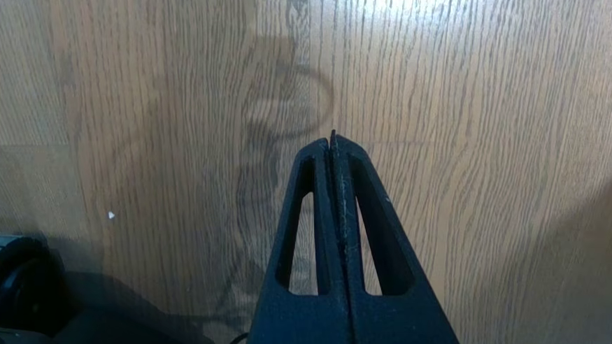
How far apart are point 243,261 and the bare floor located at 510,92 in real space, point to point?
It comes to 34 centimetres.
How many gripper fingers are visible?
There are two gripper fingers visible.
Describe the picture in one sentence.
A black gripper with its two fingers closed points over a brown wood-grain floor with shadows on it, and a dark object sits in the lower left corner.
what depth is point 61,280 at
About 53 centimetres.
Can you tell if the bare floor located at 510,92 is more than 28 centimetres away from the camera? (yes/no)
Yes
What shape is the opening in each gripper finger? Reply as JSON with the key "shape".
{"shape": "roughly triangular"}
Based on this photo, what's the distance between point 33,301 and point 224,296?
About 20 centimetres, straight-line.
